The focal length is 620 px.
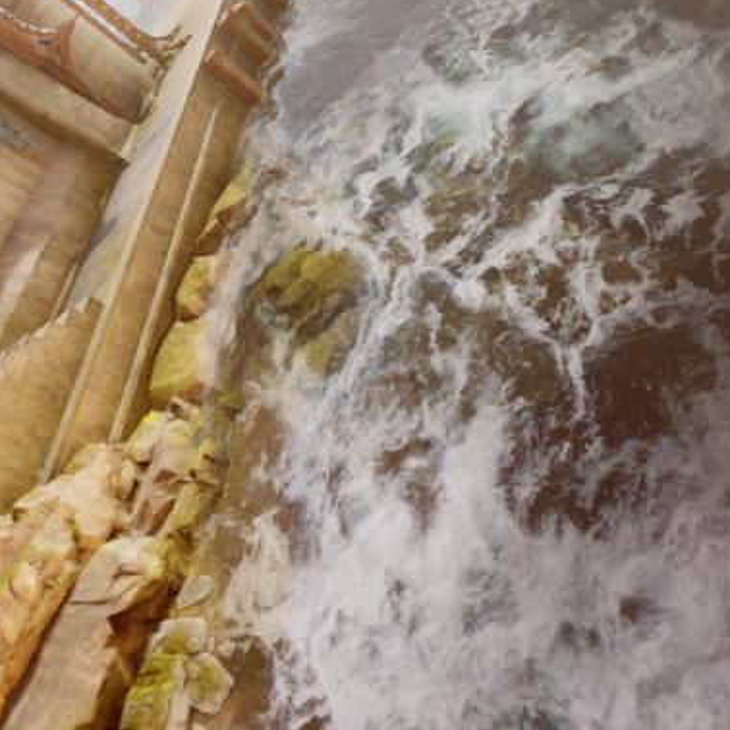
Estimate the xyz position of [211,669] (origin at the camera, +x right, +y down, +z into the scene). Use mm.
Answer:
(-1679, 3345, 7192)

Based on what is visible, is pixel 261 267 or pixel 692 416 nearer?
pixel 692 416

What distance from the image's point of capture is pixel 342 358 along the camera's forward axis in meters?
8.19

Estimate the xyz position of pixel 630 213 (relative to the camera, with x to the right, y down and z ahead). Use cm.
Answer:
(291, -167, 650)

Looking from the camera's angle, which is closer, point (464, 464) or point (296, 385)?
point (464, 464)

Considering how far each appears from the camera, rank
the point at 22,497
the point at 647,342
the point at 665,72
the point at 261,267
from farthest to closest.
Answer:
the point at 261,267 → the point at 22,497 → the point at 665,72 → the point at 647,342

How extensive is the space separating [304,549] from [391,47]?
1089 centimetres

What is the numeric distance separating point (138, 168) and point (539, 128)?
9.01m

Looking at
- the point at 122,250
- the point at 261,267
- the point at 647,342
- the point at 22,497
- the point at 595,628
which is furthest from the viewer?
the point at 261,267

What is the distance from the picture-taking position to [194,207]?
40.8 ft

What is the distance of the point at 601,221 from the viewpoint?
6698 mm

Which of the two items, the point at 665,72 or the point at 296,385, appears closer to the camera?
the point at 665,72

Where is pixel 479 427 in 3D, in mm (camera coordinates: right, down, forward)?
(1195, 626, 6344)

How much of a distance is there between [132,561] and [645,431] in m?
6.32

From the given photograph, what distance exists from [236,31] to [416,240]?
969 centimetres

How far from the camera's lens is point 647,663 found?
4676mm

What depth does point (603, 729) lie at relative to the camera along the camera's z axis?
15.5ft

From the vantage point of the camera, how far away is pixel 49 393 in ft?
30.8

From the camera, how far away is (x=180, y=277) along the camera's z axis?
11613 millimetres

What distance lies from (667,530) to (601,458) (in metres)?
0.83

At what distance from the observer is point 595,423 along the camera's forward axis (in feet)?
18.8

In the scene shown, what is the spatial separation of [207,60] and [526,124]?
28.8 ft

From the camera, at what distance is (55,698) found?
7.30 m
